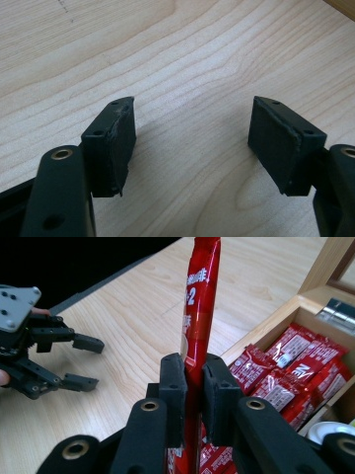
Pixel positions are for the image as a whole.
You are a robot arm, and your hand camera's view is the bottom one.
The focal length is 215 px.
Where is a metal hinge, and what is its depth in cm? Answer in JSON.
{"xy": [348, 316], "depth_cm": 17.5}
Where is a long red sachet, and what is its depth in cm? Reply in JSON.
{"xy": [199, 311], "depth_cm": 8.7}
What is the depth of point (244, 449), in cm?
6.9
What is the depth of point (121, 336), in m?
0.32
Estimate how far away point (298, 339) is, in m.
0.20
